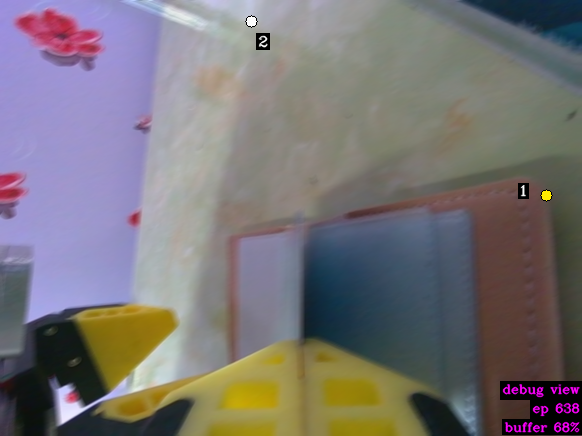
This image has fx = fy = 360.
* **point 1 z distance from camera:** 2.8 in.
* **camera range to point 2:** 9.2 in.
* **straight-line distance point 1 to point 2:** 8.7 in.
